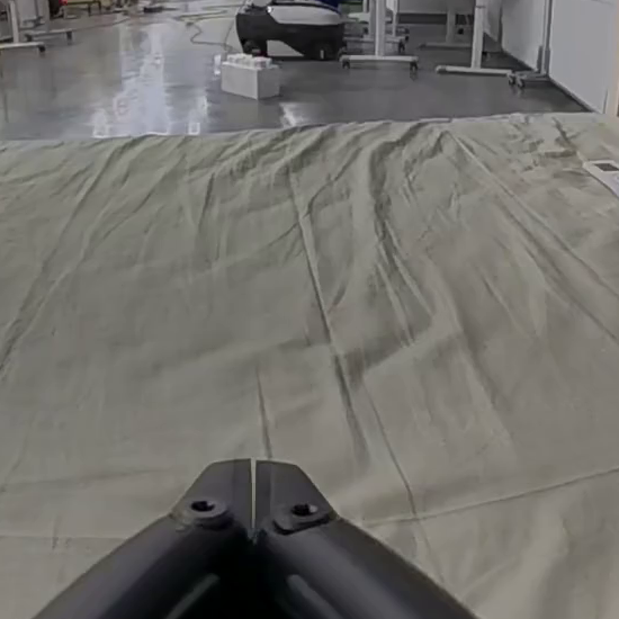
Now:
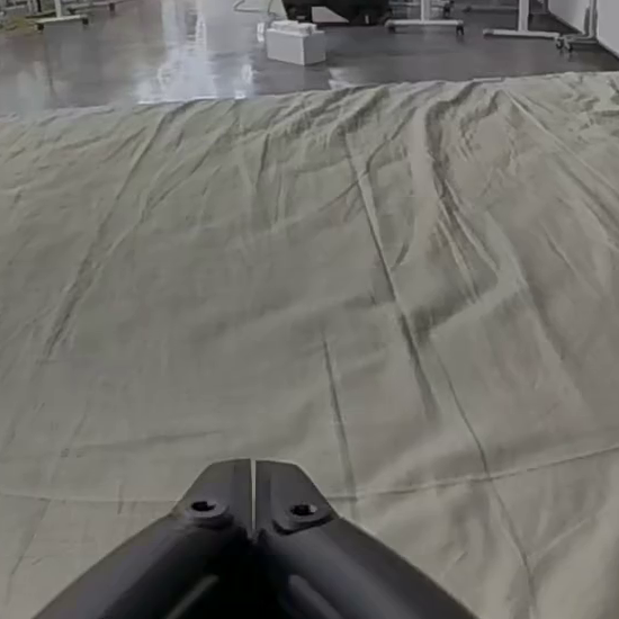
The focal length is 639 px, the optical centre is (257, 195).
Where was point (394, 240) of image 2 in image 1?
[332, 282]
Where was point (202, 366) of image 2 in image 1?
[138, 405]
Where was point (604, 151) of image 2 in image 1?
[546, 193]
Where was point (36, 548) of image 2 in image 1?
out of view
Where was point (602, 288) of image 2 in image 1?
[536, 331]
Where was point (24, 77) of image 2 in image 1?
out of view
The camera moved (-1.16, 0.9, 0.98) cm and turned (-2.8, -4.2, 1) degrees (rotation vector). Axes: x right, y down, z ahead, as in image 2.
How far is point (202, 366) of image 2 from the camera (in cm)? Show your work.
In image 1: (138, 405)
Lens distortion: too large to triangulate
Estimated depth: about 42.2 cm
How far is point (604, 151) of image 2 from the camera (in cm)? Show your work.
In image 1: (546, 193)
Lens distortion: too large to triangulate
Estimated depth: about 69.9 cm
